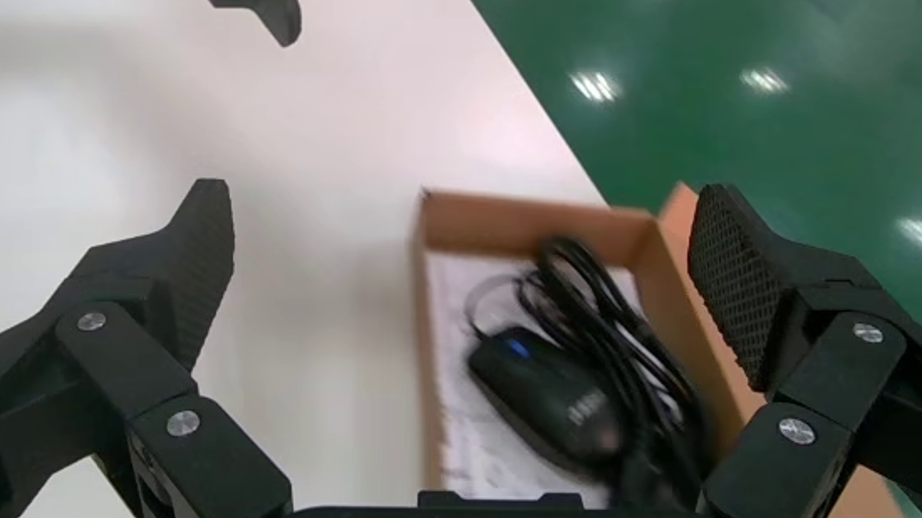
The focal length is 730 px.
(1) What is the direct line distance between the mouse at pixel (549, 396) and the brown box at pixel (468, 223)?
Solution: 14.1 cm
(2) How much does the mouse at pixel (549, 396) measure along its longest side?
Solution: 10.1 cm
(3) Which is further into the scene, the mouse at pixel (549, 396) or the brown box at pixel (468, 223)?
Solution: the brown box
(4) how wide the mouse at pixel (549, 396) is?
Solution: 5.6 cm
